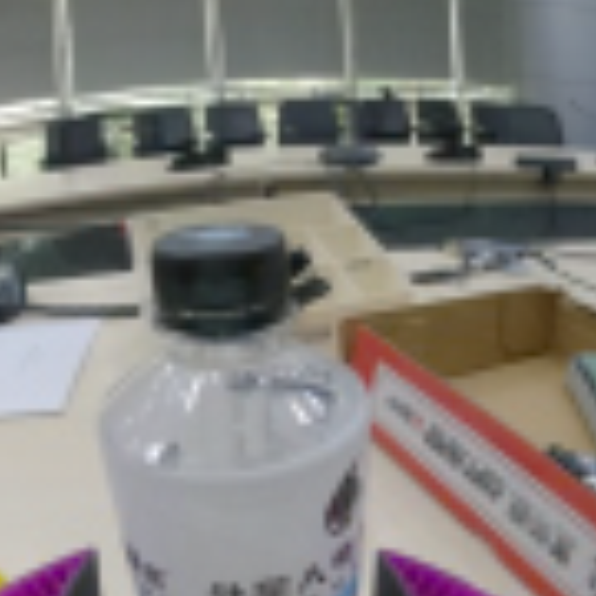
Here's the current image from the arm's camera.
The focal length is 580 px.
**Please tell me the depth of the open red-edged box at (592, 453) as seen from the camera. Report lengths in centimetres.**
35.6 centimetres

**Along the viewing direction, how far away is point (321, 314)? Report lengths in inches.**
18.5 inches

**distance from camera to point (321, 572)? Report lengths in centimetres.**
12.5 centimetres

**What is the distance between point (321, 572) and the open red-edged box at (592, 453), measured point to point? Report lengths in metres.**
0.309 metres

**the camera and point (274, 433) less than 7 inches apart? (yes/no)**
Yes

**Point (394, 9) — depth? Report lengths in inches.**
214.1 inches

